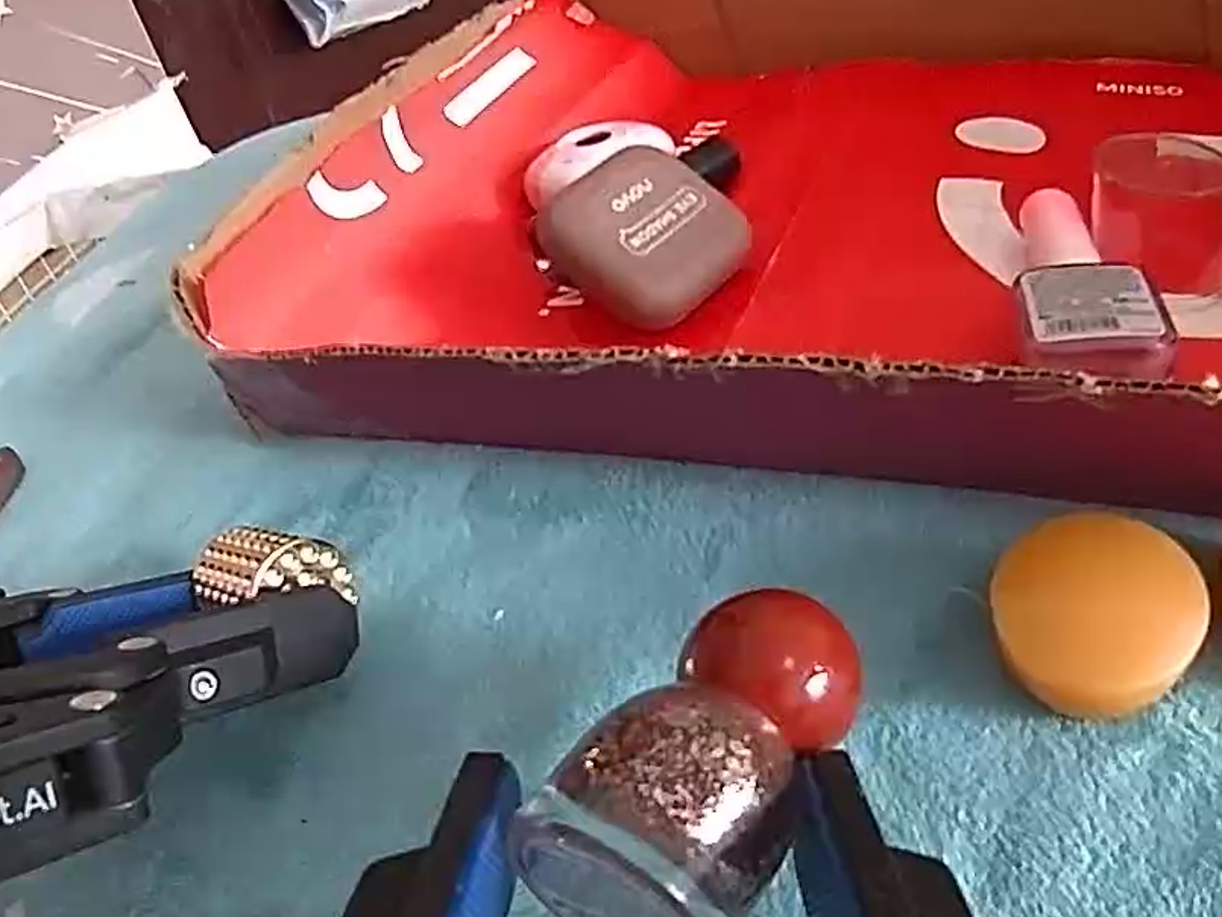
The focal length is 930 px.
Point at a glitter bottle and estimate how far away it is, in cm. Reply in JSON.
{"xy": [667, 841], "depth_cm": 9.9}
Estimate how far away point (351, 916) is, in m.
0.085
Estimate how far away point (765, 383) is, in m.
0.169
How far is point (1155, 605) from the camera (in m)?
0.136
